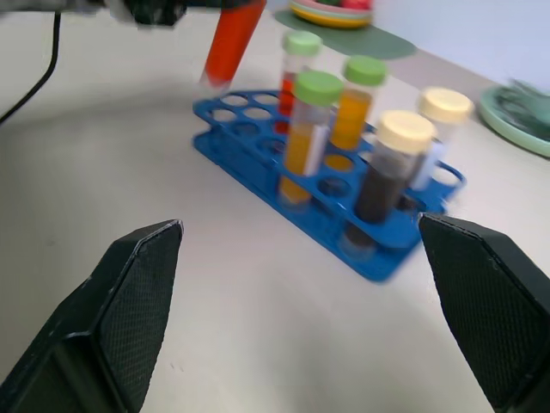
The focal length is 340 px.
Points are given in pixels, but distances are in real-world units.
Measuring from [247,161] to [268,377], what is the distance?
18.4 cm

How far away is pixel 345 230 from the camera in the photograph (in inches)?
10.27

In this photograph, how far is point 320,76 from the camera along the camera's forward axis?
0.797 feet

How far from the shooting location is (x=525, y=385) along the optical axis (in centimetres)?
6.1

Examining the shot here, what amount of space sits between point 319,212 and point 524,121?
39.1 centimetres

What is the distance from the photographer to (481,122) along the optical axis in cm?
48.8

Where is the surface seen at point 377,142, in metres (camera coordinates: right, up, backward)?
(0.068, 0.039, -0.215)

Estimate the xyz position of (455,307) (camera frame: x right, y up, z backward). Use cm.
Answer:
(4.5, -2.5, -8.2)

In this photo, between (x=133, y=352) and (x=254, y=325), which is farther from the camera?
(x=254, y=325)

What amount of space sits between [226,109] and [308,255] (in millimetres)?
172

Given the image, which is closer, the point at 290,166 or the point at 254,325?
the point at 254,325

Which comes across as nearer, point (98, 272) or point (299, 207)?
point (98, 272)

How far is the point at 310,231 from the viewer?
280 millimetres

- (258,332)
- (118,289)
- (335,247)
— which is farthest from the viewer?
(335,247)

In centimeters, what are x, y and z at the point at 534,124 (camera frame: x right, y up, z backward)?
(36.8, 11.2, -46.7)

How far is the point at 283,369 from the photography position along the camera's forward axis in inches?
7.77

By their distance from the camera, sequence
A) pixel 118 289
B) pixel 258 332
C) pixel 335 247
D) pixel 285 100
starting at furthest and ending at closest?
pixel 285 100 → pixel 335 247 → pixel 258 332 → pixel 118 289

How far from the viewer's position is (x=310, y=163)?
0.267 metres

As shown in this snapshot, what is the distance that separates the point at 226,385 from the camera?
0.617 feet

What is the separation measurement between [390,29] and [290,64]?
56.7 centimetres

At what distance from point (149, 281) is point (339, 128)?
26.0cm

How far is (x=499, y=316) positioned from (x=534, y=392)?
0.53 inches

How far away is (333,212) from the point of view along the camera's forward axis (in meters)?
0.279
